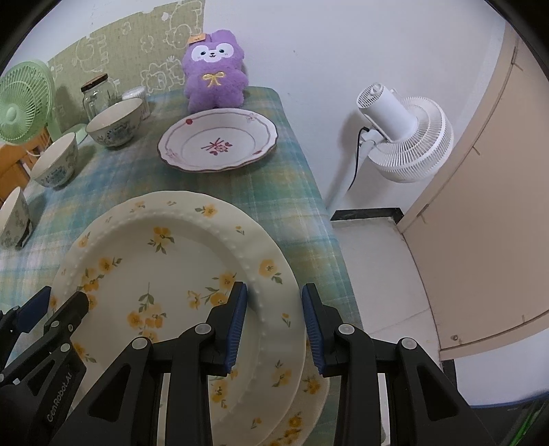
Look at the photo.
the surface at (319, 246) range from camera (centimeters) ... 22.7
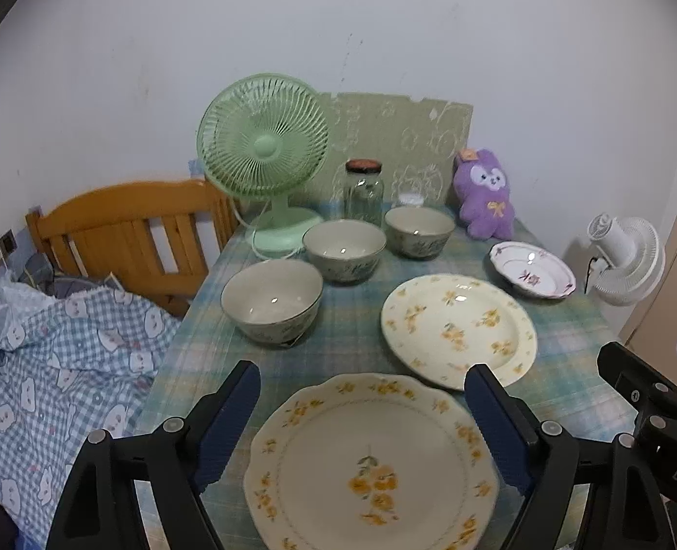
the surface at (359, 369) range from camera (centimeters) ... 33.9
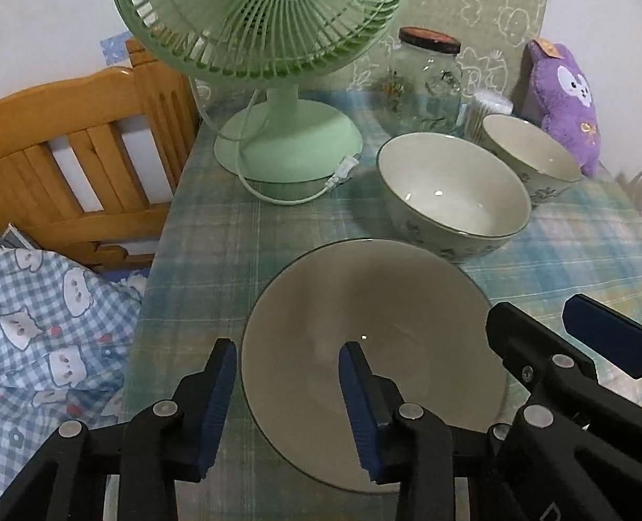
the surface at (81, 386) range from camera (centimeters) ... 36.4
